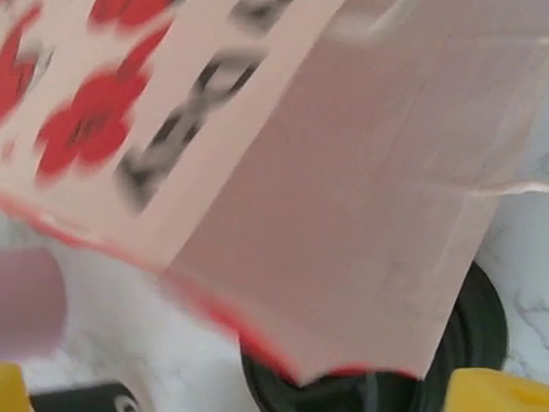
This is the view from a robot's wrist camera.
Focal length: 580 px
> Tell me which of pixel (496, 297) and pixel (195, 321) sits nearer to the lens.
pixel (496, 297)
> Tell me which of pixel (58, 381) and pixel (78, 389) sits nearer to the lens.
pixel (78, 389)
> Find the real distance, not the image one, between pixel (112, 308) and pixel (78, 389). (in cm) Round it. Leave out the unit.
8
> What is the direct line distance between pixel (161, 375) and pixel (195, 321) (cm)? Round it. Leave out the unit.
6
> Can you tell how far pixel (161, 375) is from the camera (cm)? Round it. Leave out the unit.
43
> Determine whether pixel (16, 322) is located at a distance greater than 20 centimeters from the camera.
yes
